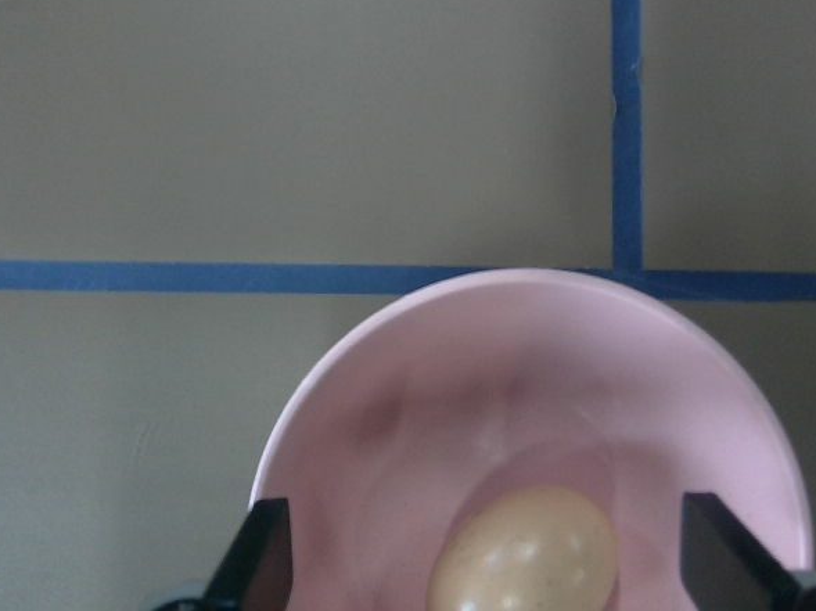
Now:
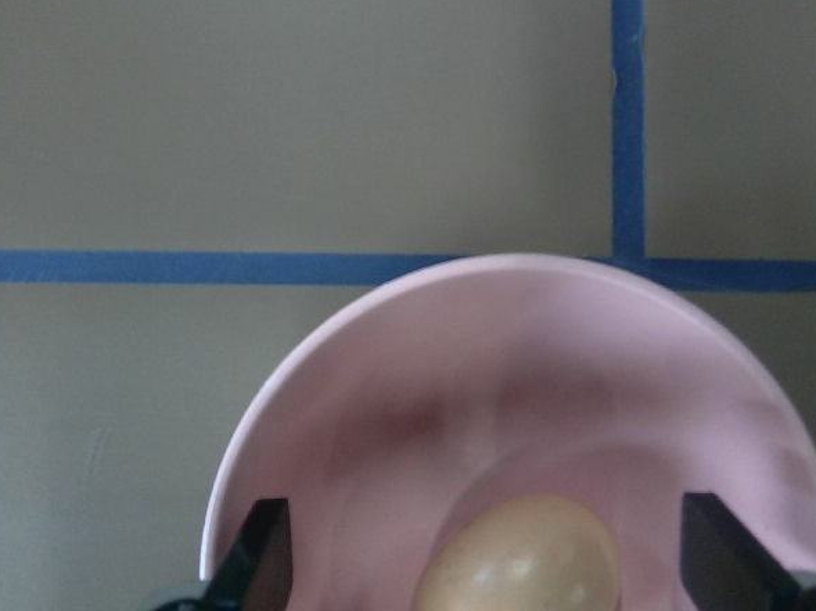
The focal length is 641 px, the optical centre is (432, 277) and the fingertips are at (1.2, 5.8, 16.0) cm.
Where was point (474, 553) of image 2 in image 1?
[484, 537]
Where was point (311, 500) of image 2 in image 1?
[338, 491]
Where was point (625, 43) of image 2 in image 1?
[624, 73]
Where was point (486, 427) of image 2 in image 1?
[499, 423]
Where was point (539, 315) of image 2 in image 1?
[544, 323]
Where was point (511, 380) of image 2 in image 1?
[521, 380]
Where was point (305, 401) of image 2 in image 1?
[334, 398]
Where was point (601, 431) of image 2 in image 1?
[603, 428]
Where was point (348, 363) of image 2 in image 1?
[371, 366]
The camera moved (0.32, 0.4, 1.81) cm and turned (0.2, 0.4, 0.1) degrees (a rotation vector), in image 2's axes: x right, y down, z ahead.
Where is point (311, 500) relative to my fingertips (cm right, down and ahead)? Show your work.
Same point in image 1: (338, 491)
Lens distortion: small
Without the rotation = (338, 491) rotated by (-0.2, -0.4, -0.1) degrees = (334, 494)
Shift in x = 334 - 311 = 23 px
Pixels from centre = 334 - 432 = -98 px
Depth = (focal length * move right - pixels from centre * move ahead) / shift = (641 * 0.32 - (-98) * 1.81) / 23 = (205.12 - (-177.38)) / 23 = 382.5 / 23 = 16.6 cm
Right of the camera = (x - centre x) * depth / focal length = (311 - 432) * 16.6 / 641 = -3.1 cm
Down from the camera = (y - centre y) * depth / focal length = (500 - 277) * 16.6 / 641 = 5.8 cm
From the fingertips = (right, down, depth) - fingertips = (-3.1, 5.8, 16.6) - (1.2, 5.8, 16.0) = (-4.3, 0.0, 0.6) cm
Would closing now pinch that exact spot? maybe
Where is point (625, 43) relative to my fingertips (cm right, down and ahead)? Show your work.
Same point in image 1: (624, 73)
Lens distortion: small
Without the rotation = (624, 73) rotated by (-0.2, -0.4, -0.1) degrees = (619, 76)
Shift in y = 76 - 43 = 33 px
Pixels from centre = 76 - 277 = -201 px
Depth = (focal length * move down - pixels from centre * move ahead) / shift = (641 * 0.4 - (-201) * 1.81) / 33 = (256.4 - (-363.81)) / 33 = 620.21 / 33 = 18.8 cm
Right of the camera = (x - centre x) * depth / focal length = (625 - 432) * 18.8 / 641 = 5.7 cm
Down from the camera = (y - centre y) * depth / focal length = (43 - 277) * 18.8 / 641 = -6.9 cm
From the fingertips = (right, down, depth) - fingertips = (5.7, -6.9, 18.8) - (1.2, 5.8, 16.0) = (4.5, -12.7, 2.8) cm
Would closing now pinch that exact spot? no
